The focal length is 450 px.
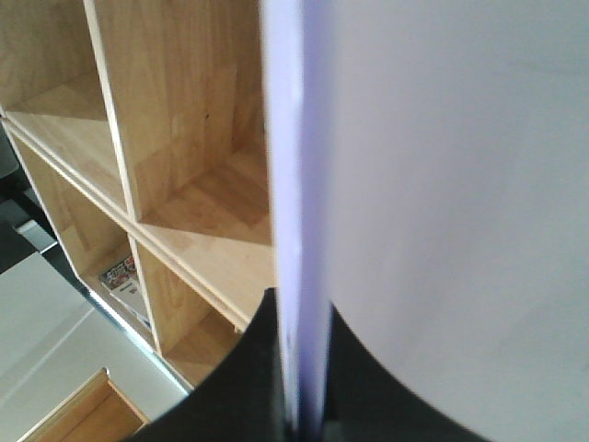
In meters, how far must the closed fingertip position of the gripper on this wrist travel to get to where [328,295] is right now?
0.157

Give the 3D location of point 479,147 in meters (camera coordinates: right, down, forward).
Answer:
(0.107, -0.032, 0.264)

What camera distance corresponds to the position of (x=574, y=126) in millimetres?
252

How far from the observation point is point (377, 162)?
0.333m

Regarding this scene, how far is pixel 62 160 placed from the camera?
28.42 inches

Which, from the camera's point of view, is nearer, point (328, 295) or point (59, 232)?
point (328, 295)

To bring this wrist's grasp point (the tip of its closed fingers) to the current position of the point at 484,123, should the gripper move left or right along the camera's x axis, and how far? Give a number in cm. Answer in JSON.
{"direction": "right", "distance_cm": 10.5}

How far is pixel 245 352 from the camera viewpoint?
8.5 centimetres

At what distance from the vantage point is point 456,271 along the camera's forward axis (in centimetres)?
33.1

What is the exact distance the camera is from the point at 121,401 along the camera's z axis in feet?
5.852

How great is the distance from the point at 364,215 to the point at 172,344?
820 mm

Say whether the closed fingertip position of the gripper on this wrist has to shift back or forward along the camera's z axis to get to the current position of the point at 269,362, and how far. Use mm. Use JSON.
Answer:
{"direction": "back", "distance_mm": 39}

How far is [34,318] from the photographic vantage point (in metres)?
2.180

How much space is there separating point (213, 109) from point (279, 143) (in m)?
0.596

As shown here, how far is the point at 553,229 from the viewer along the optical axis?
278 millimetres

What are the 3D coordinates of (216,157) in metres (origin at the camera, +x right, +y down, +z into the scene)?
(-0.122, -0.075, 0.732)

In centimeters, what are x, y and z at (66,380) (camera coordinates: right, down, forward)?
(-100.2, 78.3, 205.0)

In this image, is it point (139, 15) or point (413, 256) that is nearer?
point (413, 256)

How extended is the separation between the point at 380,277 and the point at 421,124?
0.164m

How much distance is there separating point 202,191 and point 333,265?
1.097 ft

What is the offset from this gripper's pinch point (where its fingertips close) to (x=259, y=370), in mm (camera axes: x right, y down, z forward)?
(-6, -2, -42)

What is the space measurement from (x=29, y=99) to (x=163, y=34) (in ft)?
1.360

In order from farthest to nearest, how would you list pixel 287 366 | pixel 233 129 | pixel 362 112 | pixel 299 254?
pixel 233 129
pixel 362 112
pixel 287 366
pixel 299 254

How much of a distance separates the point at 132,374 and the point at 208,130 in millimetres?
1829

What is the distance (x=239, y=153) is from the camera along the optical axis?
770 millimetres

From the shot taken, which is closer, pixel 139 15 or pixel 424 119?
pixel 424 119

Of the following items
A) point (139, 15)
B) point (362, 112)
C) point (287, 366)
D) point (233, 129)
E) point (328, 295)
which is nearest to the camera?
point (287, 366)
